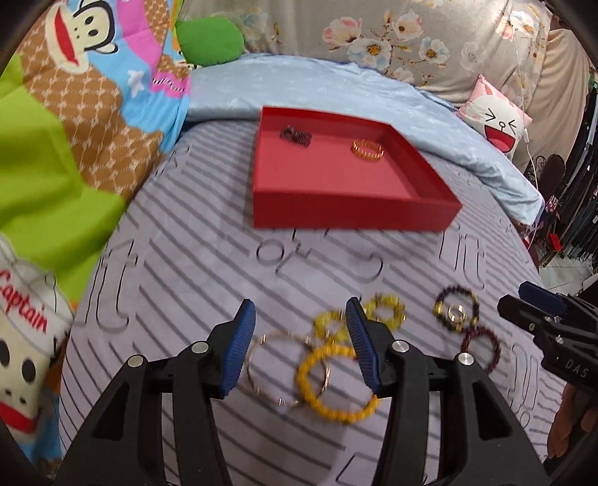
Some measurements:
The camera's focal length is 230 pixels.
camera-to-spot at pixel (231, 341) distance (meters) = 0.08
camera-to-spot at pixel (134, 149) distance (meters) = 0.26
camera-to-spot at pixel (263, 327) distance (meters) = 0.17
camera-to-spot at pixel (165, 81) distance (meters) = 0.36
camera-to-spot at pixel (137, 310) distance (meters) = 0.15
camera-to-spot at pixel (418, 260) distance (meters) = 0.23
lens-to-spot at pixel (318, 235) distance (meters) = 0.23
dist the spot at pixel (134, 149) to the spot at pixel (263, 327) (meters) = 0.31
